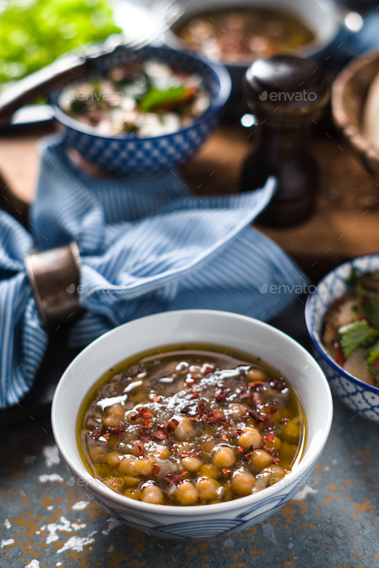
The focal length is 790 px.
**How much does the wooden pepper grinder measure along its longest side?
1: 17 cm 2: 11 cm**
2

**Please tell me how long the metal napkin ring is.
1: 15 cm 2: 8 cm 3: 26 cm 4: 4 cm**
4

